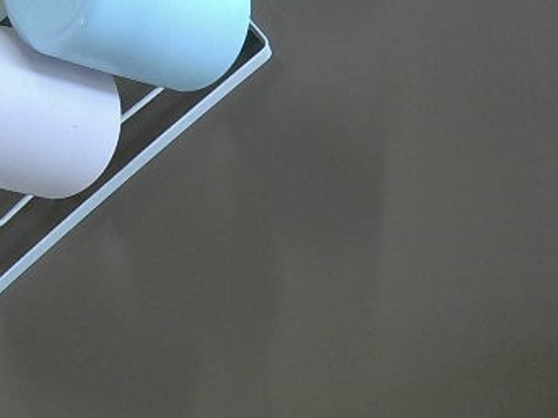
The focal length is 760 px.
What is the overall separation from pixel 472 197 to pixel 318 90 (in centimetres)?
10.8

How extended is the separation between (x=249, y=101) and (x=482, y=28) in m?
0.14

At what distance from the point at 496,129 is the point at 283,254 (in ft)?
0.46

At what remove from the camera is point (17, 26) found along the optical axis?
1.011ft

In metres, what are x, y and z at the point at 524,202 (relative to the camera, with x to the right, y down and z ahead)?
(0.136, -0.004, 0.415)

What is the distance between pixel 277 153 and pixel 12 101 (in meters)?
0.17

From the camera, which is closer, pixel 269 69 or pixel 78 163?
pixel 78 163

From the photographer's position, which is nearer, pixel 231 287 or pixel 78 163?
pixel 78 163

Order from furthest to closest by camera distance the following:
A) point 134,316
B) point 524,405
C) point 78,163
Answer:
point 134,316
point 524,405
point 78,163

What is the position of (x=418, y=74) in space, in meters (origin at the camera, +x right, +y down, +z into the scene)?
(0.080, -0.077, 0.435)

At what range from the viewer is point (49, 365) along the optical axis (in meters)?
0.43

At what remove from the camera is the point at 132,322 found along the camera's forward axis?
1.406 ft

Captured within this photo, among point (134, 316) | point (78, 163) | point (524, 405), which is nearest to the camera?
point (78, 163)

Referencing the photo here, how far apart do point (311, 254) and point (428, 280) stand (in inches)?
2.62

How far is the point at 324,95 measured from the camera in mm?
439

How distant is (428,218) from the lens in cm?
41.9

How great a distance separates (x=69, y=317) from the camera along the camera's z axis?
0.43 m

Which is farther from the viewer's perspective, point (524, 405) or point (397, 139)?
point (397, 139)

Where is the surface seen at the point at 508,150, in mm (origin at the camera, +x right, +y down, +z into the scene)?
(128, -33, 421)

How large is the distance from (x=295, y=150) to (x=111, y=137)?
121mm

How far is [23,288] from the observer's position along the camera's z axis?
44.0cm

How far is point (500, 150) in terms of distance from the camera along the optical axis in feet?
1.38

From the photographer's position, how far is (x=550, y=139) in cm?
41.9
